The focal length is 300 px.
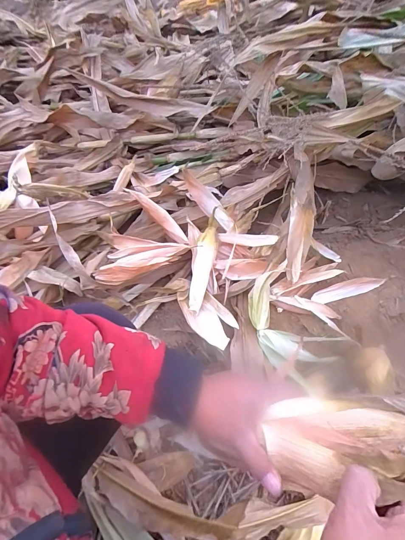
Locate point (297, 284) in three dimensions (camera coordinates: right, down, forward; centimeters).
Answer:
(23.4, 3.6, 73.9)

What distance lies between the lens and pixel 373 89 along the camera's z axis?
63.5 centimetres

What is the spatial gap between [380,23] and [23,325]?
3.558 ft

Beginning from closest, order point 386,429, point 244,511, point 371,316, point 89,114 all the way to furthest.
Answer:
1. point 386,429
2. point 244,511
3. point 371,316
4. point 89,114

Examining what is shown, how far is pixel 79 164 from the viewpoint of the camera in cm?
100.5

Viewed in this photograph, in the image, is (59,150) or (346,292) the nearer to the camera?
(346,292)

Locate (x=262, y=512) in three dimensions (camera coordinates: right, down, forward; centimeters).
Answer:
(9.3, 37.4, 46.5)

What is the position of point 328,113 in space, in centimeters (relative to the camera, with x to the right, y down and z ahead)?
(27.2, -33.6, 64.9)

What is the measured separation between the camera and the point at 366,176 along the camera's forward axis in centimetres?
99.3

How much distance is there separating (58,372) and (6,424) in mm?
56

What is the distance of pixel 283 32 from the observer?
77.5 centimetres

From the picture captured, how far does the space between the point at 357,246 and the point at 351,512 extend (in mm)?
816

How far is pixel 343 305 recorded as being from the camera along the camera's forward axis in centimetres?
76.9

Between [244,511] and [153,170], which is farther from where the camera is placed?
[153,170]

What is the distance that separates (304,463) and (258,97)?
0.877 m

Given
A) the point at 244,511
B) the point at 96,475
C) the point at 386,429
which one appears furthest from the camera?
the point at 96,475

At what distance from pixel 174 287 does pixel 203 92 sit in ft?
2.703

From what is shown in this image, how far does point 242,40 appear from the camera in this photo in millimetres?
779

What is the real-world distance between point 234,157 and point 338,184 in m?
0.357

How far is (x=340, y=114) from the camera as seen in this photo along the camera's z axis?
665mm

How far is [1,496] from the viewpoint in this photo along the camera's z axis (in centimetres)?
21.2

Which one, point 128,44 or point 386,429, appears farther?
point 128,44

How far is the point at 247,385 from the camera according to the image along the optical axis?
306 millimetres
